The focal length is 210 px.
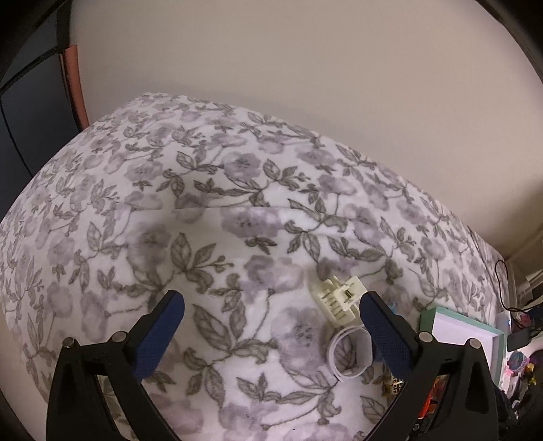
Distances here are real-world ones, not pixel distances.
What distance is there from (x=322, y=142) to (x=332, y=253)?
0.809 ft

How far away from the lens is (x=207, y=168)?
11.90 inches

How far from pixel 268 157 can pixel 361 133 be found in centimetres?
20.8

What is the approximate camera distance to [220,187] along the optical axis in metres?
0.28

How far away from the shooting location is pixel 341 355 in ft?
0.61

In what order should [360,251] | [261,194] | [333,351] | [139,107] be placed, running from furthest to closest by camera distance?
1. [139,107]
2. [261,194]
3. [360,251]
4. [333,351]

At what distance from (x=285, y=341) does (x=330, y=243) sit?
0.13 m

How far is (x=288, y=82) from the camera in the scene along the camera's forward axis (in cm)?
35.4

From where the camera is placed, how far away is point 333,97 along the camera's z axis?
1.116ft

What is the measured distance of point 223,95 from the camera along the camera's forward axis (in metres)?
0.43

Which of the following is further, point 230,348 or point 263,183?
point 263,183

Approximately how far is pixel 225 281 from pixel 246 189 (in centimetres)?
13.5

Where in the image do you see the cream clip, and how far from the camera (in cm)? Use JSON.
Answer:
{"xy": [339, 299], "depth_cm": 17.7}

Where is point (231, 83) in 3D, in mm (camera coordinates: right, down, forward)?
(-94, -358, 398)

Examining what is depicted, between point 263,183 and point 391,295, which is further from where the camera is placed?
point 263,183

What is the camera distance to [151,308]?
7.22 inches

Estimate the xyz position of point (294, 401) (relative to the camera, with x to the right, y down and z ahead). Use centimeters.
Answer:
(2.3, 16.5, 15.5)

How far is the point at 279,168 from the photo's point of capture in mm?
321
